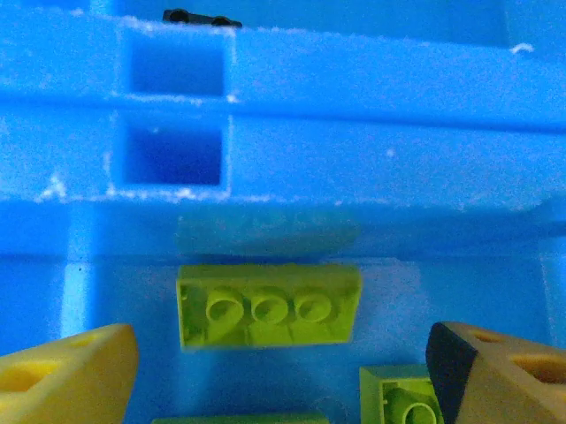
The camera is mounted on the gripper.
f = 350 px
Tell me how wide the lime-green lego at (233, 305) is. The width of the lime-green lego at (233, 305) is 3 cm.
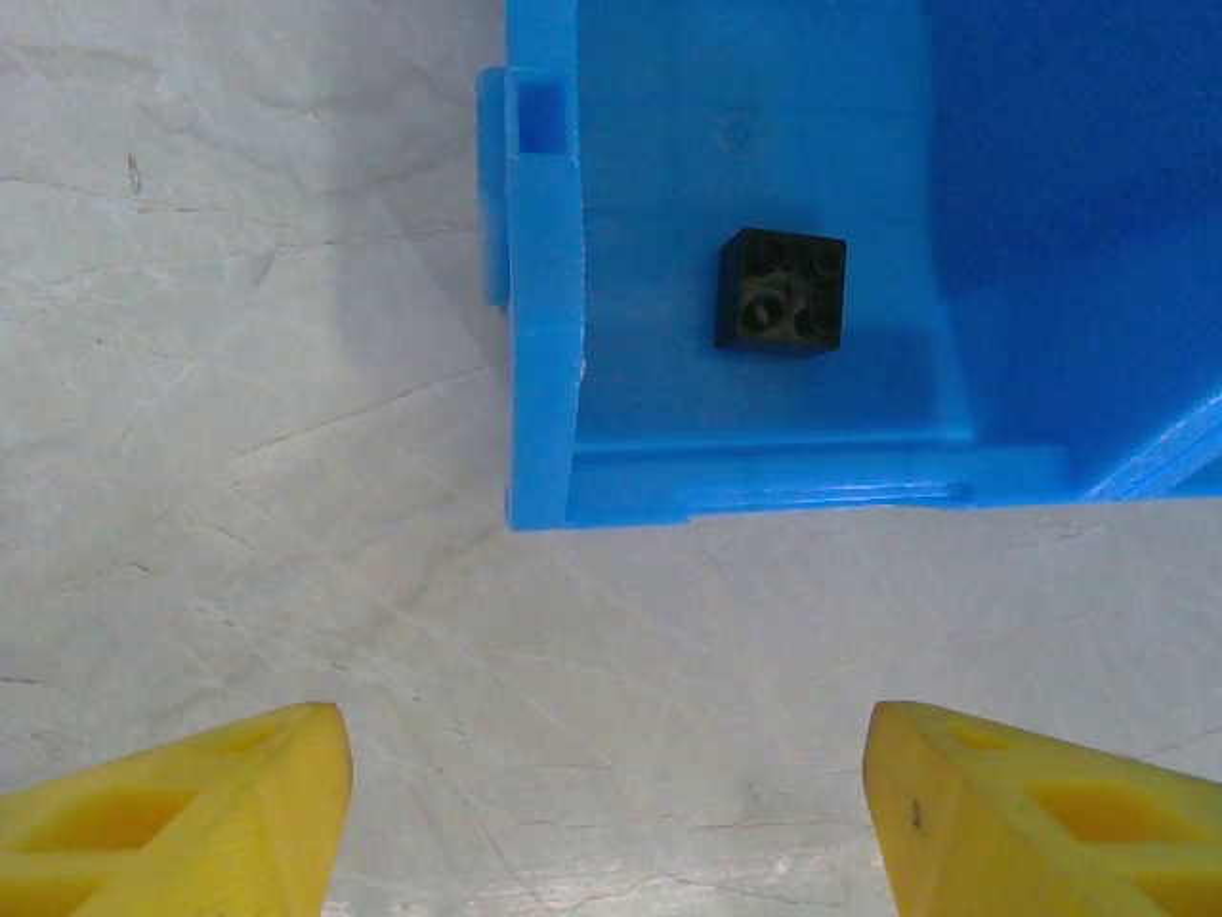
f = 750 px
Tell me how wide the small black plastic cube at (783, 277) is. The width of the small black plastic cube at (783, 277) is 3 cm.
